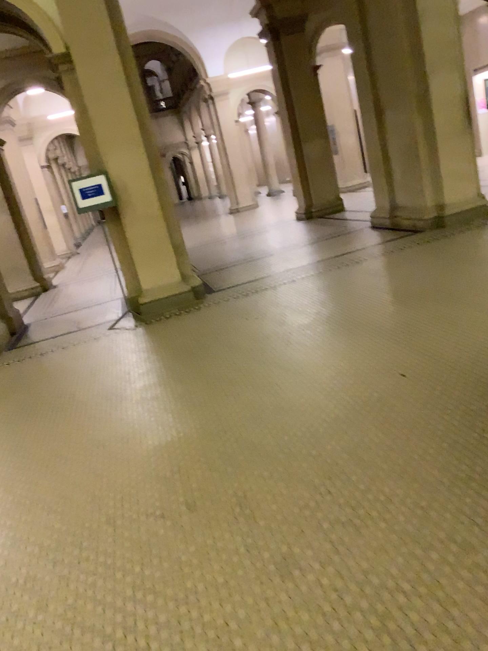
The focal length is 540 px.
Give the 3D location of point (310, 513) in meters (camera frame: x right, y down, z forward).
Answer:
(0.29, 0.83, 2.29)

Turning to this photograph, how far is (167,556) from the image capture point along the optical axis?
2246 mm

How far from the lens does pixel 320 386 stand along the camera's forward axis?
11.6ft

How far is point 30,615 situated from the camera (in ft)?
6.86

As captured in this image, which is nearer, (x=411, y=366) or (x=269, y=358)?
(x=411, y=366)

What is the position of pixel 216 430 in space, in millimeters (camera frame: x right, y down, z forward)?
(-162, 678, 3283)

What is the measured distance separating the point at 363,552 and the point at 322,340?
2.44 metres

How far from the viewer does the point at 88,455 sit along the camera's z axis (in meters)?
3.36

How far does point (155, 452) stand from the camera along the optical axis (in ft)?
10.4

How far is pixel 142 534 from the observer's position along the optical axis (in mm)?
2436

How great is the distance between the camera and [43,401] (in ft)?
14.8

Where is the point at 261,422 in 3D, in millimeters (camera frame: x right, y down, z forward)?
(114, 622, 3234)

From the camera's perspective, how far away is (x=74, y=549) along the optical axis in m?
2.44

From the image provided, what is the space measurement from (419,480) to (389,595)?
64cm

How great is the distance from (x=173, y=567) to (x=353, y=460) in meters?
0.97

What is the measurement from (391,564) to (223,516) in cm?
79

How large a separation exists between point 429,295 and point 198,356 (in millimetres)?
2106

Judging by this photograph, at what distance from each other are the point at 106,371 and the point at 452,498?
3441mm

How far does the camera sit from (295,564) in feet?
6.66
